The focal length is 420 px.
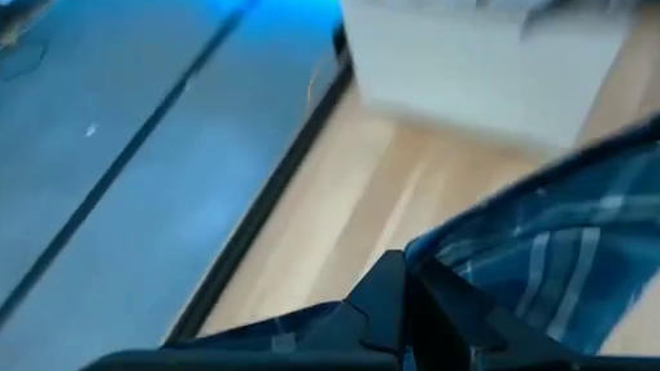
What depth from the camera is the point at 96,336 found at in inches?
58.21

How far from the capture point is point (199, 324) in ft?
1.564

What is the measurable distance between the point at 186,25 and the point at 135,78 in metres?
0.391

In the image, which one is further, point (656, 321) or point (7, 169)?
point (7, 169)

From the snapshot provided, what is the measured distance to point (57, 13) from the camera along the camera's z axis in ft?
8.399

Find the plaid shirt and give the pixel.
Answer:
(463, 258)

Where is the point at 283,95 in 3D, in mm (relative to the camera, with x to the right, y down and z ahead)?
(-198, -387, 1840)

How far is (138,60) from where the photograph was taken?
2.192m

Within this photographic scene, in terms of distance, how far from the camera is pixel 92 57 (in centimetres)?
228.7

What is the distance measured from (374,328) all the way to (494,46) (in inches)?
16.57

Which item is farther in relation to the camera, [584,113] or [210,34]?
[210,34]

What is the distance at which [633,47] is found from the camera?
525 mm

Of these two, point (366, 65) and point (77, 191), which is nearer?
point (366, 65)

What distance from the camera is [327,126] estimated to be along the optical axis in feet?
1.892

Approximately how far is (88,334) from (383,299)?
5.650ft

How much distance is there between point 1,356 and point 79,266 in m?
0.379

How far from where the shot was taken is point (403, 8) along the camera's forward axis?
42.6cm

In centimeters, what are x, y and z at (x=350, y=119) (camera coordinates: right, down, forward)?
(2.9, -8.8, 57.1)
